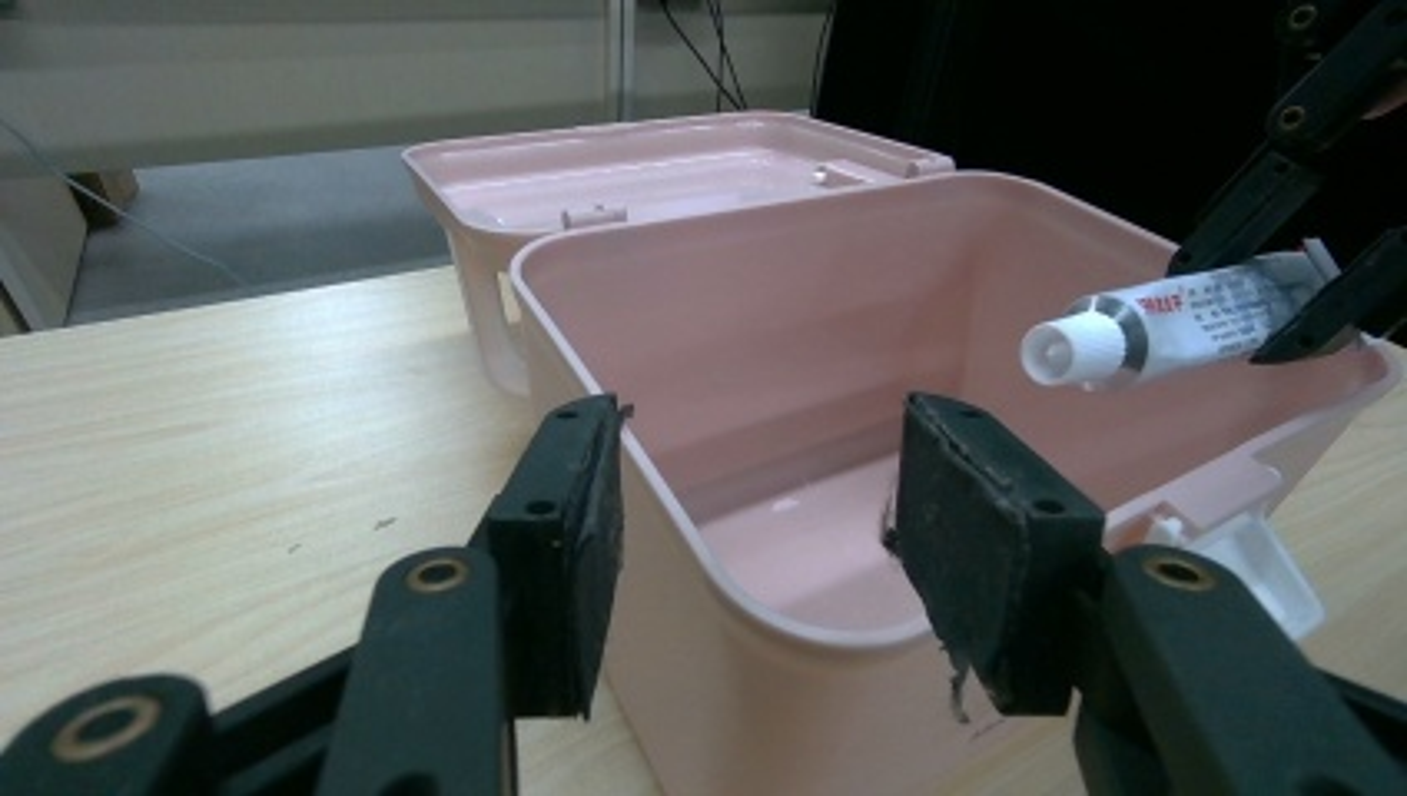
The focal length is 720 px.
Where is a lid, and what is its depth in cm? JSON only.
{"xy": [539, 184], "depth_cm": 35.9}
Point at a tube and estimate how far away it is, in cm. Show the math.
Location: (1159, 326)
Edge pixels: (1170, 279), (1192, 366)
Apparent span = √((1192 - 1170)² + (366 - 279)²) = 90 px
True span ≈ 2.1 cm
Depth = focal length · true span / apparent span = 720 · 2.1 / 90 = 16.8 cm
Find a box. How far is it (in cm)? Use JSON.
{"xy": [758, 320], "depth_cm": 27.5}
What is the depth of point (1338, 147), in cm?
17.5
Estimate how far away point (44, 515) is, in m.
0.28
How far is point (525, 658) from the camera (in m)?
0.07
